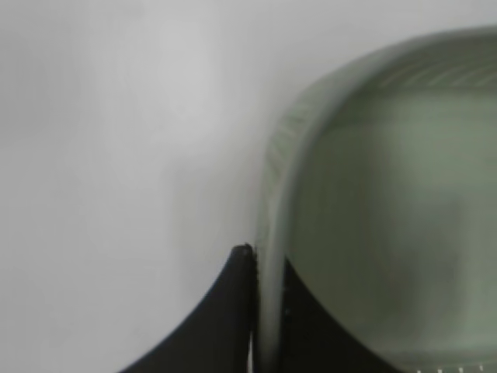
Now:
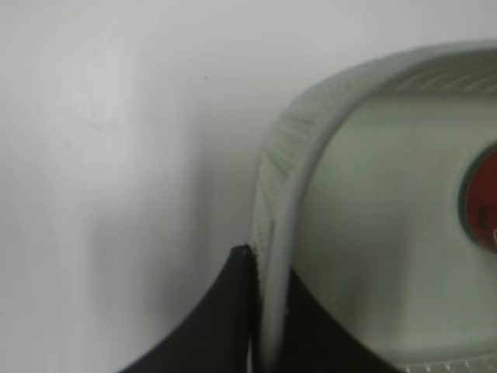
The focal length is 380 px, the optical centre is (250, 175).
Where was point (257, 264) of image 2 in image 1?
on the gripper
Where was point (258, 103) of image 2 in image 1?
out of view
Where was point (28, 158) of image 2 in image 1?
[65, 41]
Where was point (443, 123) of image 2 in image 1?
out of view
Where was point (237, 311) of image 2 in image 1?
on the gripper
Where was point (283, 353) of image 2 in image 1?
on the gripper
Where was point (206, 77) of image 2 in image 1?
out of view
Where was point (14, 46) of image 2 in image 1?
out of view
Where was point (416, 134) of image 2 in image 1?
out of view
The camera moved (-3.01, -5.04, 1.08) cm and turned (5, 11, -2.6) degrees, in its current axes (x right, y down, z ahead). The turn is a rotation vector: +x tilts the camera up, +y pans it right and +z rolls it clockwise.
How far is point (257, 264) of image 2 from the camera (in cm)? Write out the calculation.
In image 1: it moves with the camera, so can't triangulate
Estimated depth ≈ 10.7 cm
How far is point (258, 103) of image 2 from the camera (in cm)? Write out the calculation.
In image 1: out of view, so can't triangulate
Estimated depth ≈ 19.3 cm
